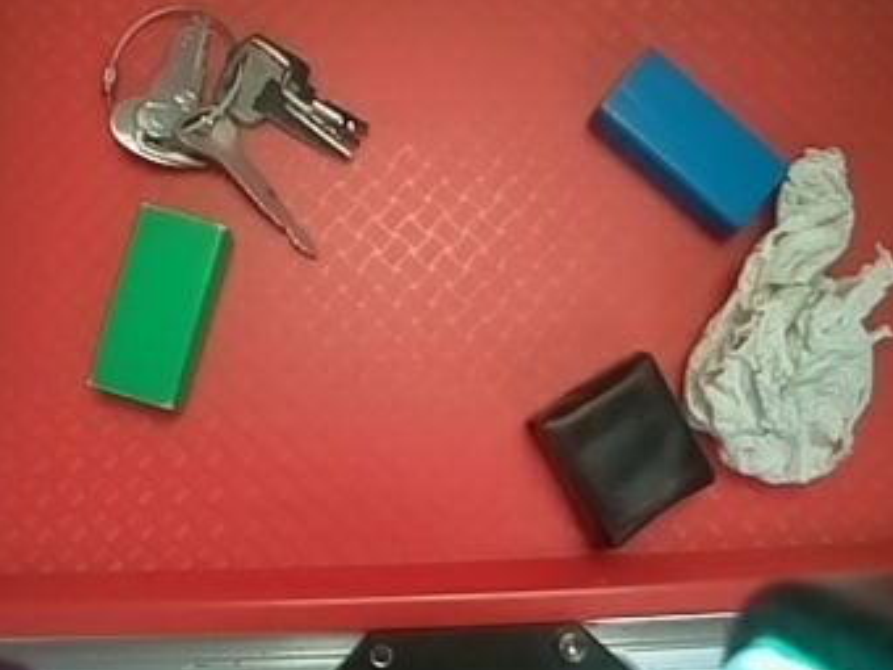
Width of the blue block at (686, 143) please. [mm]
36 mm

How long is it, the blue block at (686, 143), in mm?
66 mm

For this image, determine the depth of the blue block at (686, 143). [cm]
30.1 cm

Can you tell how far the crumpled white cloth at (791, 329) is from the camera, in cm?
30.1 cm

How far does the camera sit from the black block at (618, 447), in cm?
28.8 cm

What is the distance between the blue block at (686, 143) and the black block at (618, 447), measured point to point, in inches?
4.3 in

